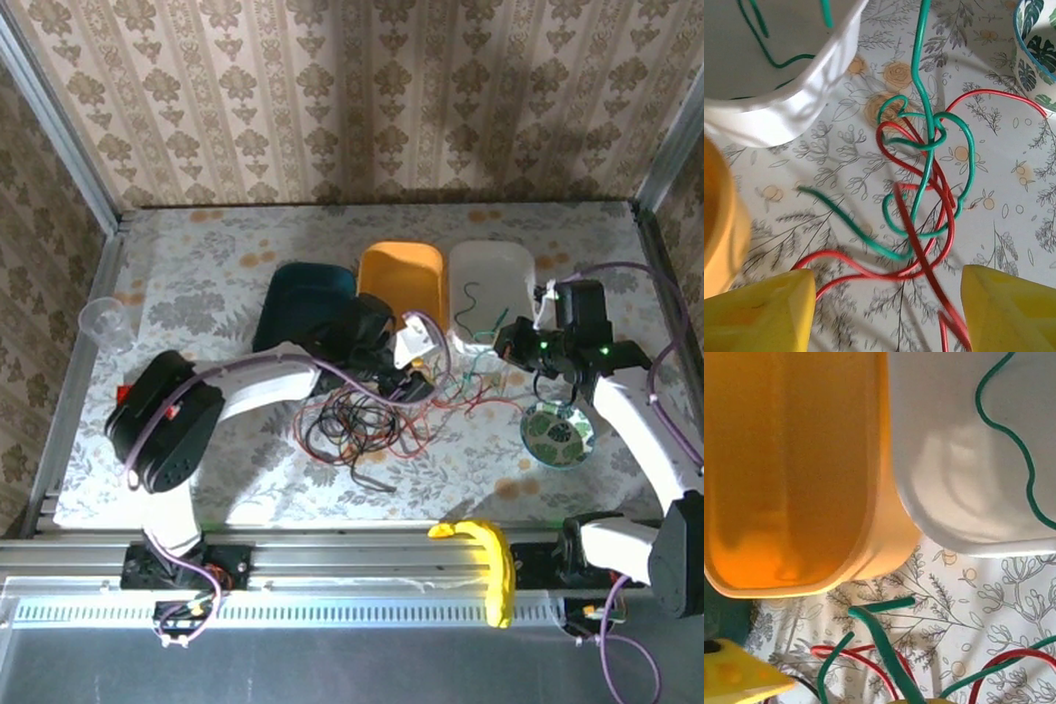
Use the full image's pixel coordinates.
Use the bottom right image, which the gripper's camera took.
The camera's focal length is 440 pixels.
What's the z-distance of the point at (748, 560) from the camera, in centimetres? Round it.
Looks like 32 centimetres.
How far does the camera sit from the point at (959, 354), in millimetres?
I'd estimate 257 millimetres.
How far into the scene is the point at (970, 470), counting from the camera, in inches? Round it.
The point at (970, 470) sits about 10 inches away.
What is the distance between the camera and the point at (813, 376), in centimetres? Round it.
35 centimetres.
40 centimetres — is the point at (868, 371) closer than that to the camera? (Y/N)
Y.
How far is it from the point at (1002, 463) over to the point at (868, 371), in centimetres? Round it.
About 8 centimetres.
